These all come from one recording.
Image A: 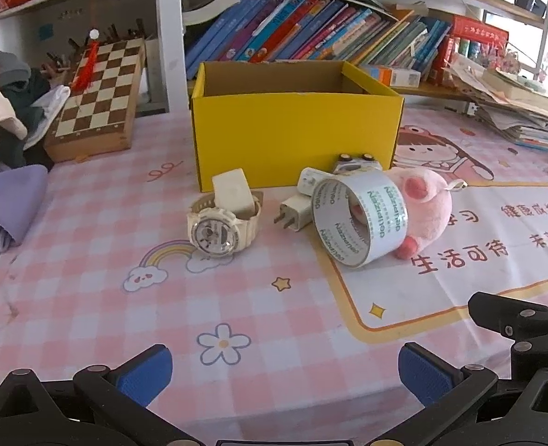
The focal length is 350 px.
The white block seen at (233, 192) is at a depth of 31.8cm.
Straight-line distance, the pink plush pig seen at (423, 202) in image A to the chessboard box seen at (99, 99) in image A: 52.0cm.
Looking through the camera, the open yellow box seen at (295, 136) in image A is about 38.3cm away.
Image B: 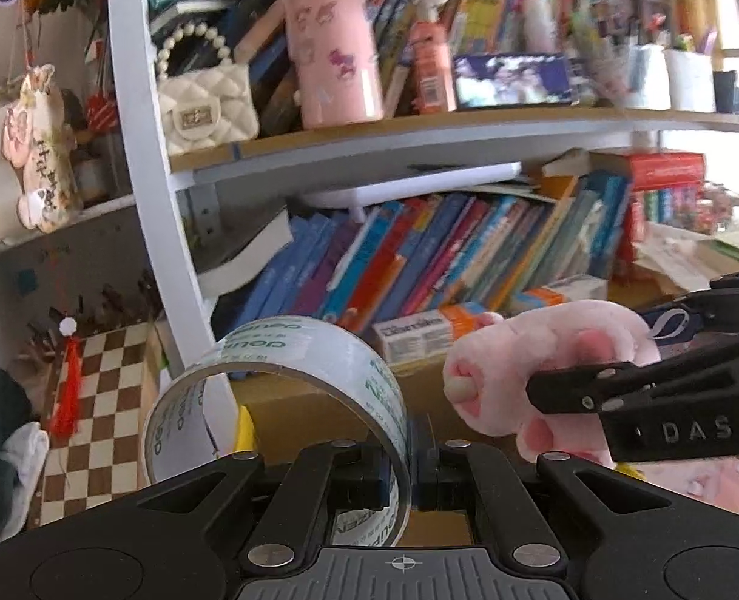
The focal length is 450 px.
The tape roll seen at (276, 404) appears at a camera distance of 37.4cm.
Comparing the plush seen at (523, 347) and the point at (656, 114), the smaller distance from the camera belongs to the plush seen at (523, 347).
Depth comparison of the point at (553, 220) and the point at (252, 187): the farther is the point at (252, 187).
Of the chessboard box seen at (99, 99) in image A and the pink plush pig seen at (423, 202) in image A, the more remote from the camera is the chessboard box.
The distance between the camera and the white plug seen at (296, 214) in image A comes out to 34.3cm.
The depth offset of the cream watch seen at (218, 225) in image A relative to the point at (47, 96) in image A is -21.0cm.
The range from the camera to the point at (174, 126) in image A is 59.0cm.
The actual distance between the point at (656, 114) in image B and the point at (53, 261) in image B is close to 100.1cm.
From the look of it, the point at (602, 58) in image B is 49.1cm from the camera.
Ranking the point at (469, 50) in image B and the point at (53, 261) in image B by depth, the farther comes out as the point at (53, 261) in image B.
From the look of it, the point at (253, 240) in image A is 33.3cm from the camera.
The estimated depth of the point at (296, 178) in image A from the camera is 41.8cm.
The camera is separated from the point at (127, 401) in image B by 42.5cm.
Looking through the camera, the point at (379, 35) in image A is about 70.6cm away.
